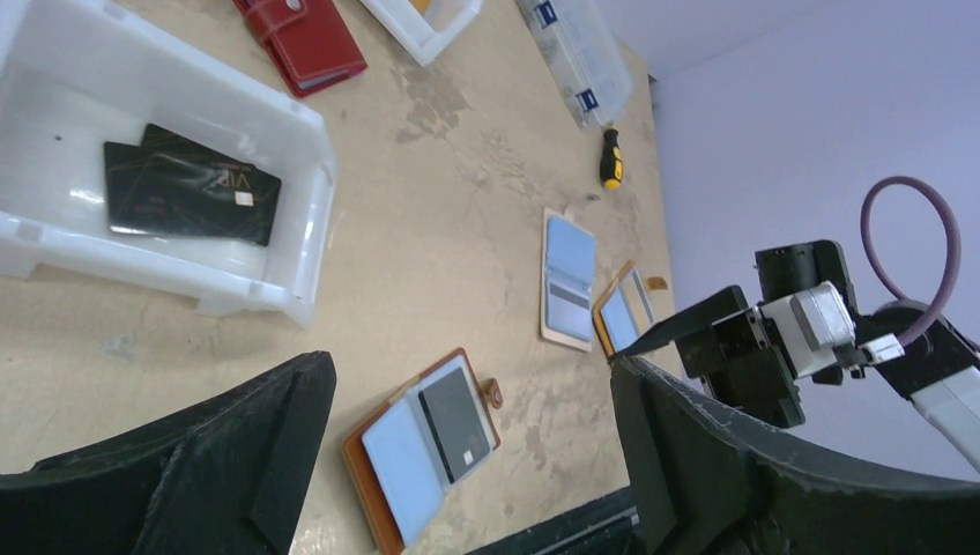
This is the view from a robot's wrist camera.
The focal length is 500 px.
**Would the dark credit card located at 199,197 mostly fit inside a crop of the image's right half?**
no

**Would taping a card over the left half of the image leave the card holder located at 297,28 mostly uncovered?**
no

